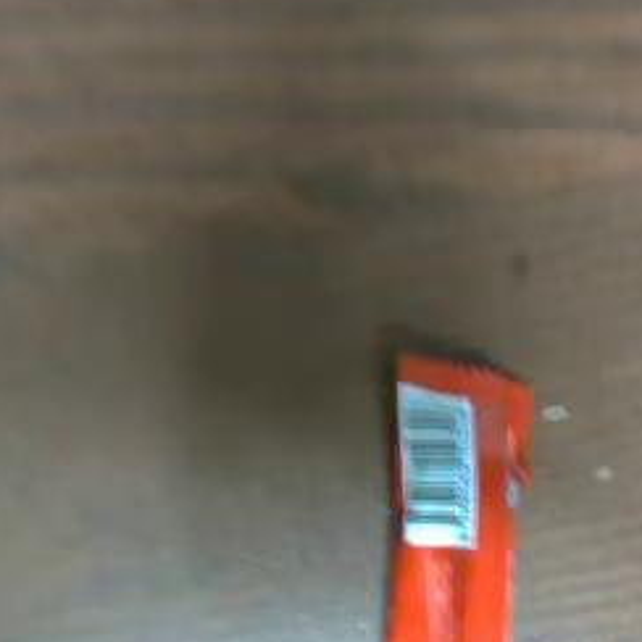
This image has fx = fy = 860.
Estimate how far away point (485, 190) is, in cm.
19.6
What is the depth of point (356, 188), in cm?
19.4
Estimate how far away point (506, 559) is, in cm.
19.2
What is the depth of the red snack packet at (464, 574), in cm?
19.7
